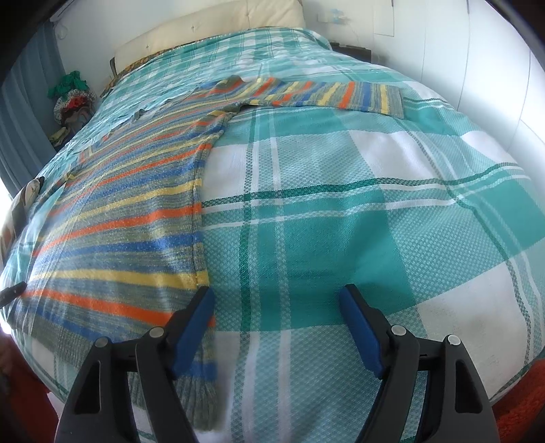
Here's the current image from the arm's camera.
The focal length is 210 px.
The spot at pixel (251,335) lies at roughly 0.09 m from the camera.
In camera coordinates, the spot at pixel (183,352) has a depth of 0.06 m.
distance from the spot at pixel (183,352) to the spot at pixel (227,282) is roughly 0.05 m
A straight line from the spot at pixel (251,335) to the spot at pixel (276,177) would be 0.11 m long.
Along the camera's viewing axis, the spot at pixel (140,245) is 0.13 m out.
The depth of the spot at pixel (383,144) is 0.16 m.
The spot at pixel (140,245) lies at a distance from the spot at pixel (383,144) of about 0.22 m.
